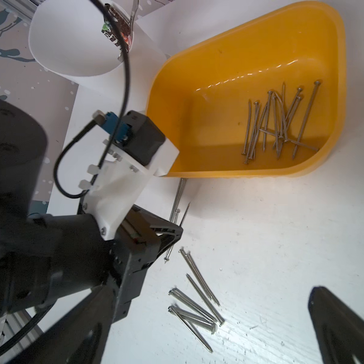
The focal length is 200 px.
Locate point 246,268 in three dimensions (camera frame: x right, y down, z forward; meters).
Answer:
(0.078, 0.096, 0.237)

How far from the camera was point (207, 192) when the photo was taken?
291mm

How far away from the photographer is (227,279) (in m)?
0.250

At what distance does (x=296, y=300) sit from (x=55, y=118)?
730 mm

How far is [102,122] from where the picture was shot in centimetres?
15.3

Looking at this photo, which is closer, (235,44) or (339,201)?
(339,201)

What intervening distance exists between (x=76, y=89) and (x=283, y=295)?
0.752 m

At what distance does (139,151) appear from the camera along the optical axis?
15.9 centimetres

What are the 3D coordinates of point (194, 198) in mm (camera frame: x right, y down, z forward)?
(20, 23, 302)

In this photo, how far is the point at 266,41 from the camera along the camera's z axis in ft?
0.769

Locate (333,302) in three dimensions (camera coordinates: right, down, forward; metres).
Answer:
(0.060, 0.044, 0.073)

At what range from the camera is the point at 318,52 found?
0.216 meters

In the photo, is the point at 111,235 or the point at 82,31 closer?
the point at 111,235

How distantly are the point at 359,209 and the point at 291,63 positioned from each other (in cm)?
18.1

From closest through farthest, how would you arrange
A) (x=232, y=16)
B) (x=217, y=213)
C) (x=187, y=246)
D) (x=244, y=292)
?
1. (x=244, y=292)
2. (x=217, y=213)
3. (x=187, y=246)
4. (x=232, y=16)

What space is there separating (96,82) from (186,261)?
10.46 inches

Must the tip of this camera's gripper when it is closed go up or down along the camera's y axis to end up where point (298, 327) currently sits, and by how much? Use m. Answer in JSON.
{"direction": "down", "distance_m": 0.087}

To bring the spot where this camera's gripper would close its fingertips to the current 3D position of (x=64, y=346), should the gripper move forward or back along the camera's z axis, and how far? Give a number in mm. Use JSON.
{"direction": "back", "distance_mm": 23}

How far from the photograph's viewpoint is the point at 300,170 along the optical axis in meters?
0.159

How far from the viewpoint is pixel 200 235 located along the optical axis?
0.935 ft

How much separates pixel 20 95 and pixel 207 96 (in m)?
0.546

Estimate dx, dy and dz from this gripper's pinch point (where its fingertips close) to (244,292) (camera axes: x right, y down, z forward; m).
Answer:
(0.060, 0.072, 0.139)

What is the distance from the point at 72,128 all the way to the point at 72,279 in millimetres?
544

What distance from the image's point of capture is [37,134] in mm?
97

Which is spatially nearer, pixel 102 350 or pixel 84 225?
pixel 102 350

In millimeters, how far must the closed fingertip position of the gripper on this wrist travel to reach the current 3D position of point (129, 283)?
81

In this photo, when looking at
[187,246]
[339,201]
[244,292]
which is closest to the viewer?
[339,201]
